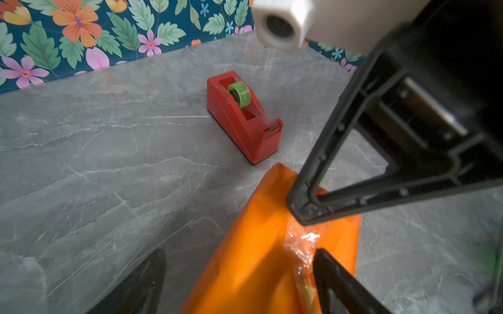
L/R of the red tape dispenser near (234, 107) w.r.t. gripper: left
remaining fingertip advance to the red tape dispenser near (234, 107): 22.3cm
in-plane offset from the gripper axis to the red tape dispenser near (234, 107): left 1.4cm, up 2.8cm
